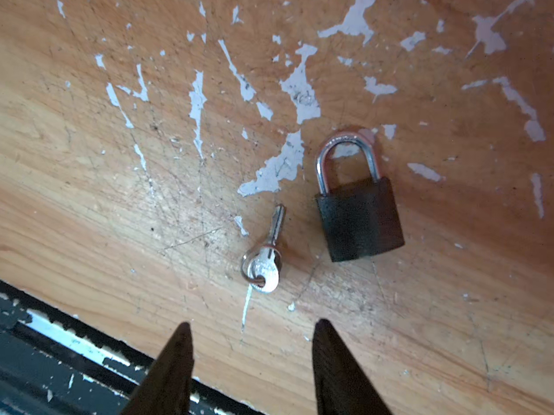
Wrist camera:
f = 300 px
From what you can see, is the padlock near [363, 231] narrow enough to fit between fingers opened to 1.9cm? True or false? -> false
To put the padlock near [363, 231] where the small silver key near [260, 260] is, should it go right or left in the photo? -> left
